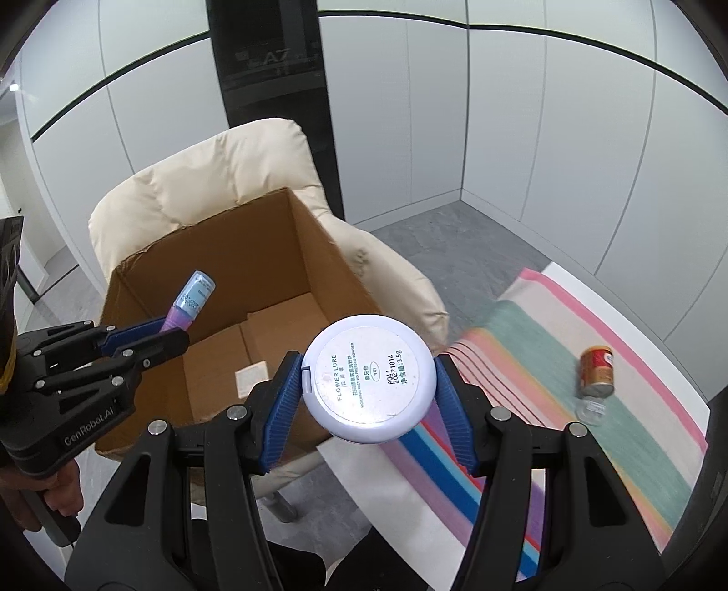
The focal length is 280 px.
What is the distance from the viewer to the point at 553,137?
0.840m

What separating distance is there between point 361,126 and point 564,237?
101.0 cm

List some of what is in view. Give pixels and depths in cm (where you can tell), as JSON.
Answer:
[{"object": "cream padded chair", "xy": [196, 182], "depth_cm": 46.1}, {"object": "striped cloth", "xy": [629, 442]}, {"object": "small orange-labelled bottle", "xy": [596, 375], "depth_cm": 26.1}, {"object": "round white powder compact", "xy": [369, 378], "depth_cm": 10.3}, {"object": "white table", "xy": [611, 316]}]

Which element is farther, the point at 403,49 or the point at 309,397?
the point at 403,49

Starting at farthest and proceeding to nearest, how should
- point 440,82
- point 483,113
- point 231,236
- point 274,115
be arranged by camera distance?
point 483,113 > point 440,82 > point 274,115 > point 231,236

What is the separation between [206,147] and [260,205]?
27.0 cm

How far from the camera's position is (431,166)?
1.303 m

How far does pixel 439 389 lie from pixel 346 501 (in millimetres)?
705

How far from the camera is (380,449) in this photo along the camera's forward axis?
0.288m

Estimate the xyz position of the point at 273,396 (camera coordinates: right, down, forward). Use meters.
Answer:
(-0.030, 0.035, 0.082)

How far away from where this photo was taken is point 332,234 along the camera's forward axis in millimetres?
491

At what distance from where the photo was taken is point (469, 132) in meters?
1.247

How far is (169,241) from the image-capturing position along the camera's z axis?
0.316 meters

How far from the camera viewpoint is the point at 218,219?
0.341 m

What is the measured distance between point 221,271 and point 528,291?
51.2 centimetres

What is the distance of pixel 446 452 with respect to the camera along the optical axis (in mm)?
276

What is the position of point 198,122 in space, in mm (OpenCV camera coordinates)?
(-548, -538, 683)

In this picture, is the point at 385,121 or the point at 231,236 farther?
the point at 385,121
